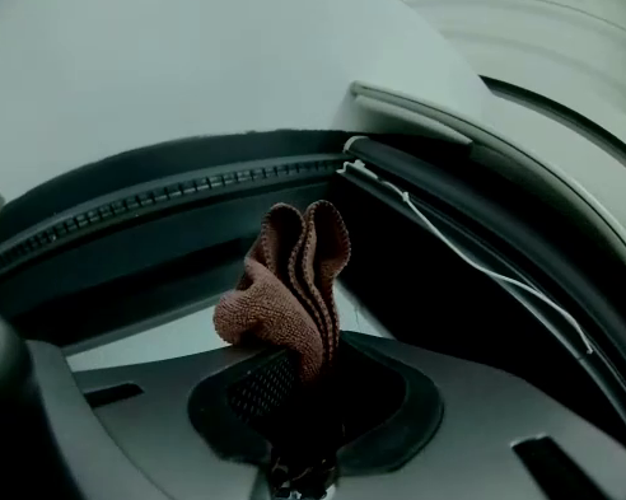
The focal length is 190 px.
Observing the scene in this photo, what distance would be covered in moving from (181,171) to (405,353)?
0.254m

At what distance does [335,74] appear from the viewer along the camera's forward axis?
0.196 m

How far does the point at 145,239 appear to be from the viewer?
0.172 meters

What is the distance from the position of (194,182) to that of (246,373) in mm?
186

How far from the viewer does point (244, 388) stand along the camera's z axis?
0.198 ft

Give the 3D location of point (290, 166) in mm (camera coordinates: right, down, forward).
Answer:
(-28, -102, 220)

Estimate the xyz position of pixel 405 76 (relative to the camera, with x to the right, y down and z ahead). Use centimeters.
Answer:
(15.8, -30.0, 23.8)

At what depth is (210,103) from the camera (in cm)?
15.9

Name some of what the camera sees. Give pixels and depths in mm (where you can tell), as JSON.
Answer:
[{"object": "bunched cloth", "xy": [290, 279], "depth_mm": 95}, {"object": "thin white cable", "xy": [491, 274]}]

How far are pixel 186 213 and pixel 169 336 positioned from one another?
0.757ft

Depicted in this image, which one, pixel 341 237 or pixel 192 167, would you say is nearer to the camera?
pixel 341 237

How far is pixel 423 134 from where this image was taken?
0.353 meters

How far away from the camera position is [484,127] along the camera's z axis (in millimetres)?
117

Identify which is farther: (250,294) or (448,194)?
(448,194)

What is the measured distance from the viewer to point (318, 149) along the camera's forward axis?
0.853 ft

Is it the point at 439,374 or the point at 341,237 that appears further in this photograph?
the point at 341,237

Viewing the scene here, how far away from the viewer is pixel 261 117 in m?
0.197

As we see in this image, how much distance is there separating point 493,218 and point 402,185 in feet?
0.345
